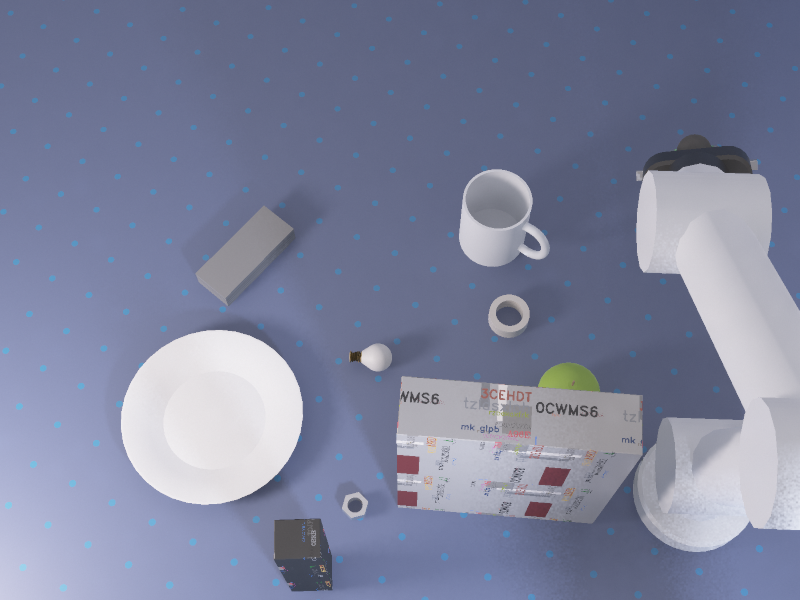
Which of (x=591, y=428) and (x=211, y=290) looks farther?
(x=211, y=290)

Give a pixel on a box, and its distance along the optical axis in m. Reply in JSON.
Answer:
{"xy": [514, 448], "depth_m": 1.010}

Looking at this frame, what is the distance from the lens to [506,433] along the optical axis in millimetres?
1002

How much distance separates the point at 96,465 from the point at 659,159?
27.67 inches

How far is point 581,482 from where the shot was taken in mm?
1099

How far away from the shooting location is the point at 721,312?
0.964m

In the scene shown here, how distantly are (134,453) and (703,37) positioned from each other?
89.4cm

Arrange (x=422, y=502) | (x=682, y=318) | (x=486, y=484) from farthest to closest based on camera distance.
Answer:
(x=682, y=318), (x=422, y=502), (x=486, y=484)

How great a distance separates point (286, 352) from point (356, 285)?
117mm

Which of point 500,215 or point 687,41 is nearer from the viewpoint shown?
point 500,215

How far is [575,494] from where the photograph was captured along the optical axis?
1144 millimetres

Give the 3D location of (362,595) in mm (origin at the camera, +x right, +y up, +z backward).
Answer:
(-40, -316, -1228)

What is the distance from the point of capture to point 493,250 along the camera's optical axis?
1.336 meters

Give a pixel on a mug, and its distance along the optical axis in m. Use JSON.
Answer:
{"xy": [499, 210], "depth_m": 1.403}

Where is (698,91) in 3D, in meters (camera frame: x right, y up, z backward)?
(0.383, 0.268, -1.474)

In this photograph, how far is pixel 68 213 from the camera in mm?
1407

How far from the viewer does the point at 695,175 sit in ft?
3.534

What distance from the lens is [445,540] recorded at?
1251 millimetres

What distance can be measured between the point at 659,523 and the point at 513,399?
31.1 centimetres
